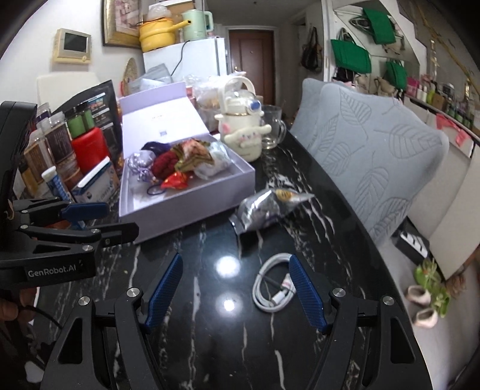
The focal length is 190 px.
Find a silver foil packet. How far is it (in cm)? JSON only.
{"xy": [265, 207], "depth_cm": 24.9}
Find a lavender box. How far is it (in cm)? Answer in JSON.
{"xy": [162, 114], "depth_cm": 45.8}
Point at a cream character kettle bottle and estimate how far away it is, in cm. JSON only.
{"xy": [240, 127], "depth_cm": 35.0}
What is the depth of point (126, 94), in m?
0.574
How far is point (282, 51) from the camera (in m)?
2.524
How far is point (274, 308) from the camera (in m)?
0.170
